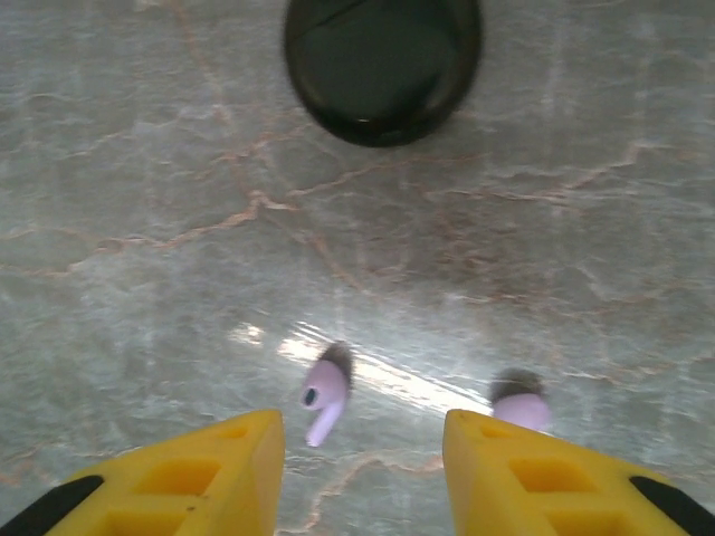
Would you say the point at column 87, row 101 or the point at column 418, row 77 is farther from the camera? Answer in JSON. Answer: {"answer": "point at column 87, row 101"}
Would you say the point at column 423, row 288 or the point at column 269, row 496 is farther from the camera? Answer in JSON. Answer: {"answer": "point at column 423, row 288"}
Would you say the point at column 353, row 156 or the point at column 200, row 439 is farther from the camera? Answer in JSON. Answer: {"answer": "point at column 353, row 156"}
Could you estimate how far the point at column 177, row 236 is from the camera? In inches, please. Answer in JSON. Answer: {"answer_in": 5.7}
